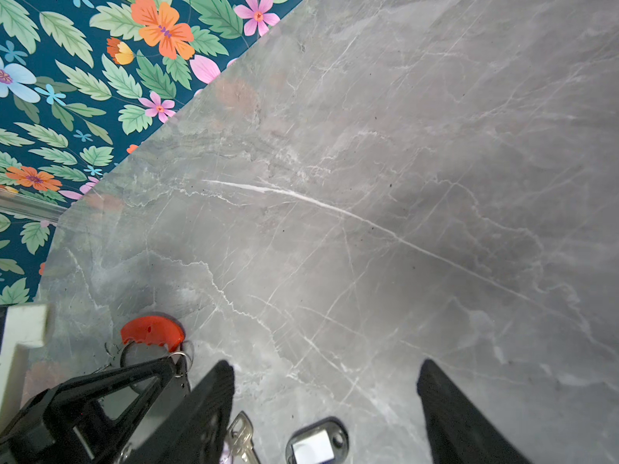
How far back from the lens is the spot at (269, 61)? 0.333 m
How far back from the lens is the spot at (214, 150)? 0.349 m
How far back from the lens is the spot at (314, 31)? 0.297 m
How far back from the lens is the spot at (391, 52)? 0.225 m
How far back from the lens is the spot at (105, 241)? 0.471 m
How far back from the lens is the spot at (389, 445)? 0.149 m
